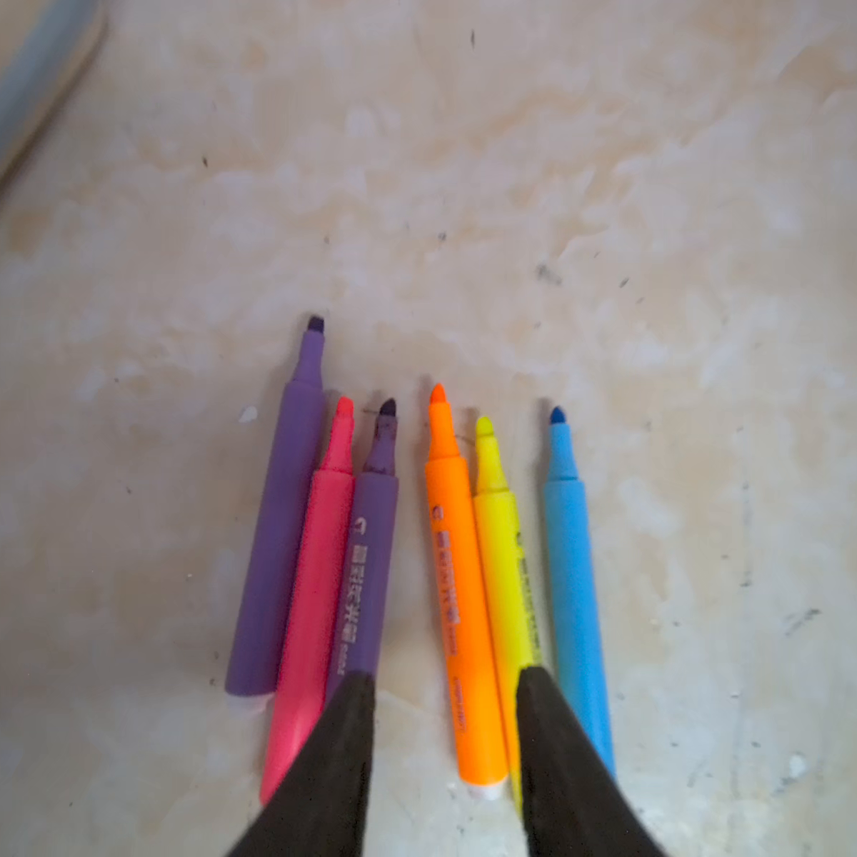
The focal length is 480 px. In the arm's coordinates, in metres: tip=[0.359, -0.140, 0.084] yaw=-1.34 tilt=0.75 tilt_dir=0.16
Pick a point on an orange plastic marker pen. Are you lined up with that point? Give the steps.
Orange plastic marker pen: pixel (470, 665)
Going straight down, the gripper lands at: (428, 644)
Offset right in the picture ≈ 0.012 m
Offset up in the picture ≈ -0.004 m
Picture right, in the arm's axes = (cos(yaw), sin(yaw)) = (cos(-1.34), sin(-1.34)) = (0.229, -0.973)
Picture up, in the arm's axes = (-sin(yaw), cos(yaw)) = (0.973, 0.229)
Move = offset right × picture right + offset up × picture up = 0.012 × (0.229, -0.973) + (-0.004) × (0.973, 0.229) = (-0.001, -0.013) m
Goal = tip + move = (0.359, -0.140) + (-0.001, -0.013) = (0.358, -0.153) m
Length of the move = √((-0.001)² + (-0.013)²) = 0.013 m
Lined up (within 0.02 m)? 0.013 < 0.02, so yes
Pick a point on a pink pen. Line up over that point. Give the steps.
Pink pen: pixel (299, 700)
Going straight down, the gripper lands at: (428, 644)
Offset right in the picture ≈ -0.040 m
Offset up in the picture ≈ -0.012 m
Picture right, in the arm's axes = (cos(yaw), sin(yaw)) = (cos(-1.34), sin(-1.34)) = (0.229, -0.973)
Picture up, in the arm's axes = (-sin(yaw), cos(yaw)) = (0.973, 0.229)
Move = offset right × picture right + offset up × picture up = -0.040 × (0.229, -0.973) + (-0.012) × (0.973, 0.229) = (-0.021, 0.036) m
Goal = tip + move = (0.359, -0.140) + (-0.021, 0.036) = (0.338, -0.104) m
Length of the move = √((-0.021)² + 0.036²) = 0.042 m
Lined up to begin with (within 0.02 m)? 0.042 ≥ 0.02, so no
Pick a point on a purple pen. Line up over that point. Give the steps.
Purple pen: pixel (251, 676)
Going straight down, the gripper lands at: (428, 644)
Offset right in the picture ≈ -0.054 m
Offset up in the picture ≈ -0.006 m
Picture right, in the arm's axes = (cos(yaw), sin(yaw)) = (cos(-1.34), sin(-1.34)) = (0.229, -0.973)
Picture up, in the arm's axes = (-sin(yaw), cos(yaw)) = (0.973, 0.229)
Move = offset right × picture right + offset up × picture up = -0.054 × (0.229, -0.973) + (-0.006) × (0.973, 0.229) = (-0.018, 0.051) m
Goal = tip + move = (0.359, -0.140) + (-0.018, 0.051) = (0.341, -0.089) m
Length of the move = √((-0.018)² + 0.051²) = 0.054 m
Lined up to begin with (within 0.02 m)? 0.054 ≥ 0.02, so no
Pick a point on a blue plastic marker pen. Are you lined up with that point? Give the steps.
Blue plastic marker pen: pixel (565, 495)
Going straight down, the gripper lands at: (428, 644)
Offset right in the picture ≈ 0.046 m
Offset up in the picture ≈ 0.046 m
Picture right, in the arm's axes = (cos(yaw), sin(yaw)) = (cos(-1.34), sin(-1.34)) = (0.229, -0.973)
Picture up, in the arm's axes = (-sin(yaw), cos(yaw)) = (0.973, 0.229)
Move = offset right × picture right + offset up × picture up = 0.046 × (0.229, -0.973) + 0.046 × (0.973, 0.229) = (0.055, -0.034) m
Goal = tip + move = (0.359, -0.140) + (0.055, -0.034) = (0.414, -0.174) m
Length of the move = √(0.055² + (-0.034)²) = 0.065 m
Lined up (within 0.02 m)? 0.065 ≥ 0.02, so no
